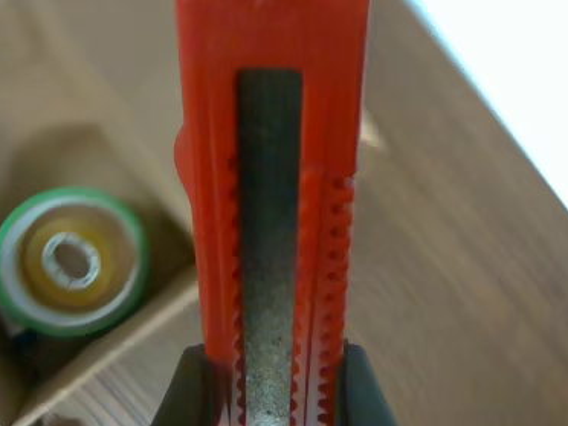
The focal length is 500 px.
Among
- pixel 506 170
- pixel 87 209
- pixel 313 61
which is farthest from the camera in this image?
pixel 506 170

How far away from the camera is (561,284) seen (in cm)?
48.3

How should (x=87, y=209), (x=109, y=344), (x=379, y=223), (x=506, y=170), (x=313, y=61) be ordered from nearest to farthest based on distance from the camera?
(x=313, y=61) → (x=109, y=344) → (x=87, y=209) → (x=379, y=223) → (x=506, y=170)

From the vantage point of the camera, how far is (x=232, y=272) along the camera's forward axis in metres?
0.072

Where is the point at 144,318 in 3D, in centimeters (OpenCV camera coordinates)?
(-8.4, 6.3, 29.9)

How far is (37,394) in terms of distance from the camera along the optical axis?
0.284m

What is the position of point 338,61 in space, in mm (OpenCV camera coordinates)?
(7, -19, 61)

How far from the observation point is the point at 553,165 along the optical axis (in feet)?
1.550

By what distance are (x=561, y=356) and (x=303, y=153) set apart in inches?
20.07

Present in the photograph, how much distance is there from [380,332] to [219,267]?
369 mm

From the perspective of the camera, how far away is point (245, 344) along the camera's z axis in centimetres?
7.8

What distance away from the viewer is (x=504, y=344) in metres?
0.459

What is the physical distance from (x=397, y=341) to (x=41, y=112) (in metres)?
0.331

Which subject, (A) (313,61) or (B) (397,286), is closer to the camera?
(A) (313,61)

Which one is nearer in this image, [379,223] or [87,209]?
[87,209]

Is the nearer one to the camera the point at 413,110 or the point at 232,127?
the point at 232,127

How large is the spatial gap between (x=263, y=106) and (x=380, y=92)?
15.22 inches

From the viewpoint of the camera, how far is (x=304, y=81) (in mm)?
62

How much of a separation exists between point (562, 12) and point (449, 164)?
0.487ft

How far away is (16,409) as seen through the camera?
269mm

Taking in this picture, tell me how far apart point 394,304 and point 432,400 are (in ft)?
0.296

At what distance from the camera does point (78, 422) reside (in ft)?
1.129

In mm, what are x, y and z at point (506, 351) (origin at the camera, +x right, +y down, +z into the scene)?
(202, 126, 460)
